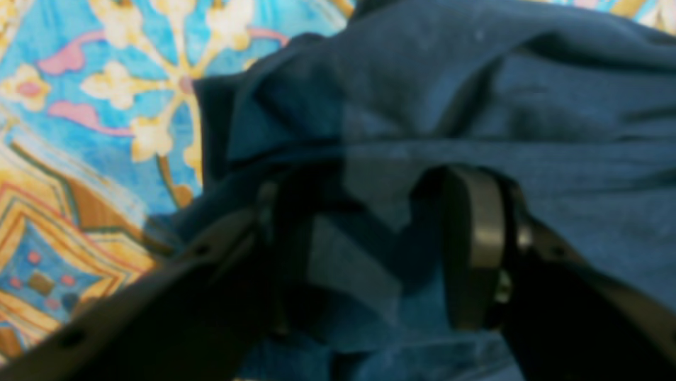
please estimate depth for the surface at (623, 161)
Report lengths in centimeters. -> 10.6
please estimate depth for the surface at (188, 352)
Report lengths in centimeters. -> 7.4
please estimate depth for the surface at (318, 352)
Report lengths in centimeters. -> 13.0
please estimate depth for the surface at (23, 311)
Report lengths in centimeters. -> 15.1
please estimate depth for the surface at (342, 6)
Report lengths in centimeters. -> 11.7
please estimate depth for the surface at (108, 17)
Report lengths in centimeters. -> 12.1
